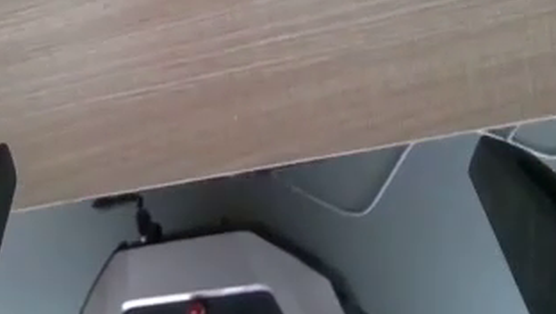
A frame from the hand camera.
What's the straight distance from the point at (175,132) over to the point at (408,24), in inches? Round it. ~6 in
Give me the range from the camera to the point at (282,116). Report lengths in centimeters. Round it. 37 cm.
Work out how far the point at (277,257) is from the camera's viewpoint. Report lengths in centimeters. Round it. I'd say 96 cm.
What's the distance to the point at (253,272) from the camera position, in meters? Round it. It's roughly 0.94 m from the lens.
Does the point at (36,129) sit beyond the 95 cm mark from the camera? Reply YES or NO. NO.
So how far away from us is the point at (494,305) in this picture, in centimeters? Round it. It's roughly 108 cm from the lens.
